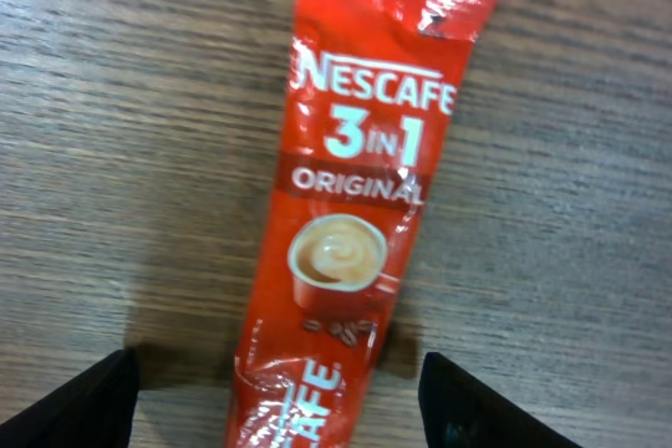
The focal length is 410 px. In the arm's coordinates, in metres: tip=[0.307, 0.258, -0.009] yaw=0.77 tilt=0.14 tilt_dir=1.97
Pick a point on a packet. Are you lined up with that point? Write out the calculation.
Packet: at (380, 51)
Spot straight below the gripper: (278, 370)
Offset right in the picture ≈ 0.018 m
Offset up in the picture ≈ 0.070 m
Picture right, in the arm's axes = (cos(yaw), sin(yaw)) = (cos(0.77), sin(0.77)) = (0.718, 0.696)
Picture up, in the arm's axes = (-sin(yaw), cos(yaw)) = (-0.696, 0.718)
Move = offset right × picture right + offset up × picture up = 0.018 × (0.718, 0.696) + 0.070 × (-0.696, 0.718) = (-0.036, 0.063) m
Target = tip + move = (0.307, 0.258) + (-0.036, 0.063) = (0.271, 0.321) m
Distance to move = √((-0.036)² + 0.063²) = 0.073 m
Lined up (within 0.02 m)? 0.073 ≥ 0.02, so no
